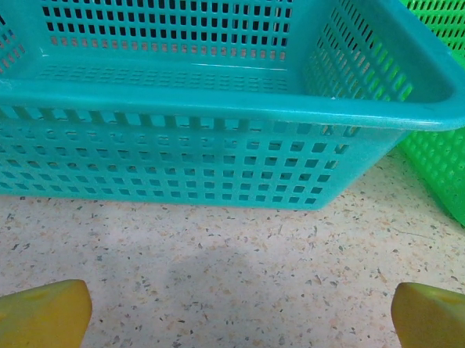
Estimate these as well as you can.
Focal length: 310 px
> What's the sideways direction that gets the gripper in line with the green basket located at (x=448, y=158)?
right
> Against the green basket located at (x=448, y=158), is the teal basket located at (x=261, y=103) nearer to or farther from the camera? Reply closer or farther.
closer
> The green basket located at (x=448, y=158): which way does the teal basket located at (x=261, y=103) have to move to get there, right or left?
right
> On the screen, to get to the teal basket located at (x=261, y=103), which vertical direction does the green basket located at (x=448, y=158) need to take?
up
